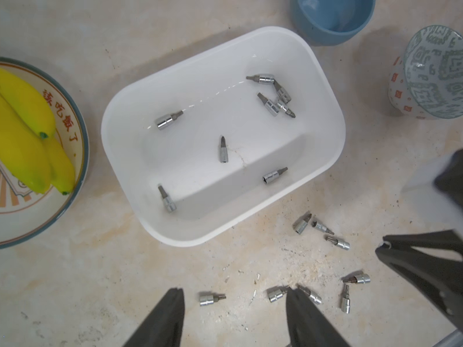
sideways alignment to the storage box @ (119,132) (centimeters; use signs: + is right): -11.7
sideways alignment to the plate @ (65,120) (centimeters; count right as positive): -19.3
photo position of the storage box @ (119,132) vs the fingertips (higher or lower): higher
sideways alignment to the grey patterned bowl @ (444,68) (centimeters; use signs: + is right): 31.0
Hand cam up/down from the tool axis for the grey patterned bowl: up
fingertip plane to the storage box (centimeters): 14.7
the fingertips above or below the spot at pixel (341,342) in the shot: above
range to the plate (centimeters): 23.0
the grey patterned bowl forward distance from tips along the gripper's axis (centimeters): 25.1
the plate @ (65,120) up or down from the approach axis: up
